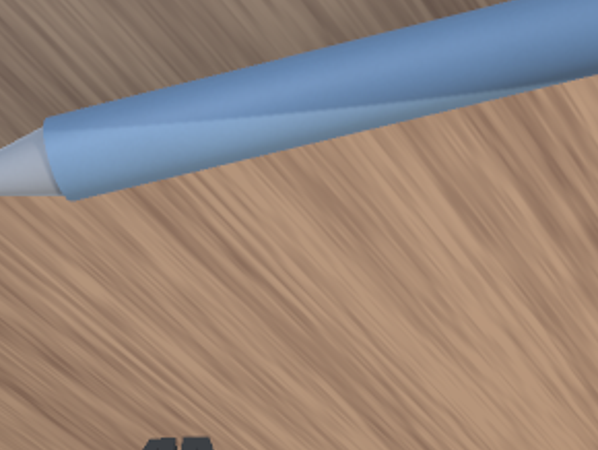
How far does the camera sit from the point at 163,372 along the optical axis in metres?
0.155

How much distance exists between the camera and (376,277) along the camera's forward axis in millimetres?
151

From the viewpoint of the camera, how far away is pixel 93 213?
139mm

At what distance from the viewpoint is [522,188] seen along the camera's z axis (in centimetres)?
14.7

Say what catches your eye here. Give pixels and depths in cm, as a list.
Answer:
- marker (396, 75): 12.1 cm

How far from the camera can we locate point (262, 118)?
4.77 inches

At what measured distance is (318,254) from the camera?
148 millimetres

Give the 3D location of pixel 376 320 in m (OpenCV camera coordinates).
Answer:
(0.016, 0.020, 0.156)

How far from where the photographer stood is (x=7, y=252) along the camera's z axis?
0.140m

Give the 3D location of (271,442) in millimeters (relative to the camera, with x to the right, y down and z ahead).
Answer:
(-6, 50, 165)

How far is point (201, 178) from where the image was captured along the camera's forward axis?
13.9cm
